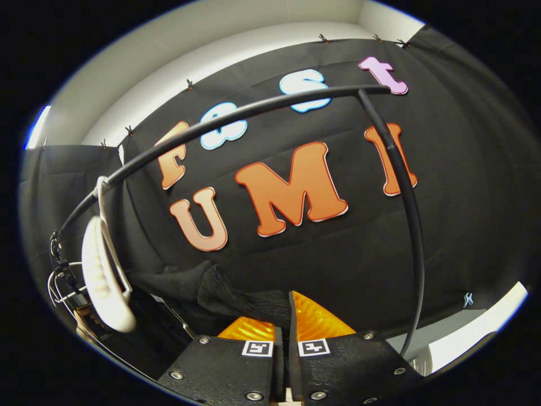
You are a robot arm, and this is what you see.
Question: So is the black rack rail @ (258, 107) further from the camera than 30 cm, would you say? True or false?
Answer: false

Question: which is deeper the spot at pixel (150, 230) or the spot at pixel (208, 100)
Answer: the spot at pixel (150, 230)

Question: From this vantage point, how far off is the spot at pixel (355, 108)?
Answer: approx. 53.1 cm

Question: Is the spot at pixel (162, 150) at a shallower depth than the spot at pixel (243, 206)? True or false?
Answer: true

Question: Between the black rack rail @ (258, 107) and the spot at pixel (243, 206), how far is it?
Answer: approx. 57.1 cm

